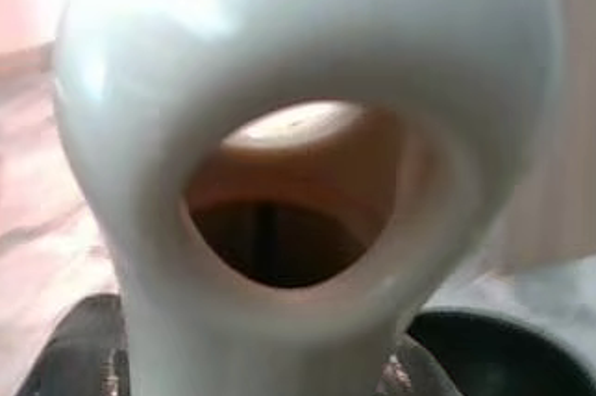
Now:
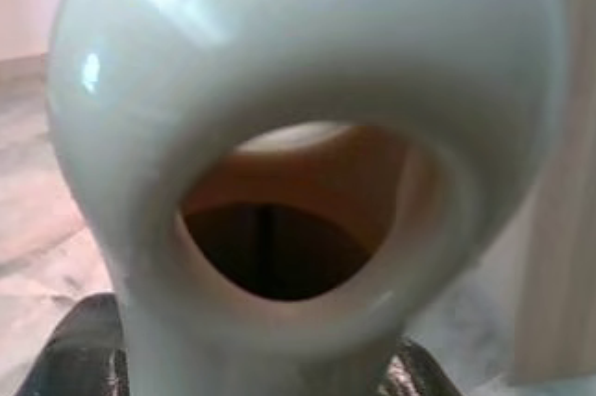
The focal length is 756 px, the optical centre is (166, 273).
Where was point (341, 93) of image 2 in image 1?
on the gripper
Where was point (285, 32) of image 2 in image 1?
moved
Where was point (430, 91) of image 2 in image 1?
on the gripper
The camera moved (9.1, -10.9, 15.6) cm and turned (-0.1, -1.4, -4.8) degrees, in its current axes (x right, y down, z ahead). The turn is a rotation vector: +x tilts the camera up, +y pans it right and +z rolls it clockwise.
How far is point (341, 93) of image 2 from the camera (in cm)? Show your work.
In image 1: it moves with the camera, so can't triangulate
Estimated depth ≈ 5.8 cm
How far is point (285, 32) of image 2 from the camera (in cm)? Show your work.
In image 1: it moved, so can't triangulate
Estimated depth ≈ 5.6 cm
